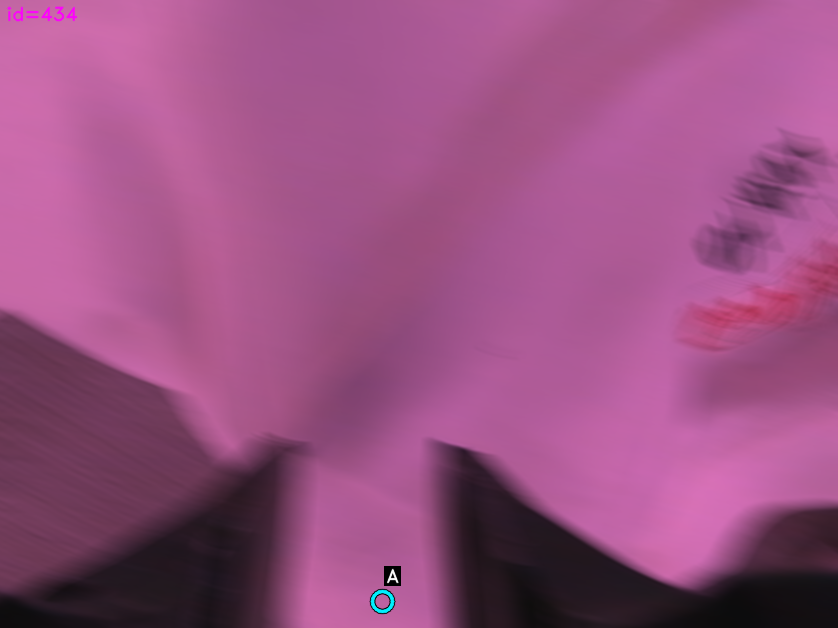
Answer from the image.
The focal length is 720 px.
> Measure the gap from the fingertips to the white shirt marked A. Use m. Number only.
0.057
